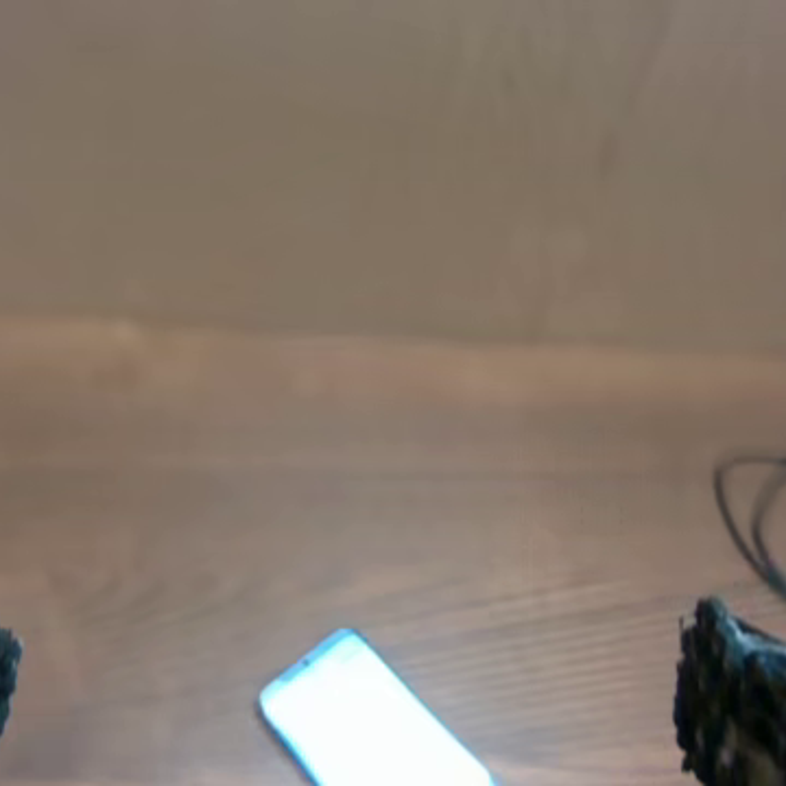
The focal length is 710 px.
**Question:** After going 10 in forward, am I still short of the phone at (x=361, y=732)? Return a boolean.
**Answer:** False

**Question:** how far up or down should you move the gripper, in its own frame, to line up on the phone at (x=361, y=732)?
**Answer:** Down by 10.9 in

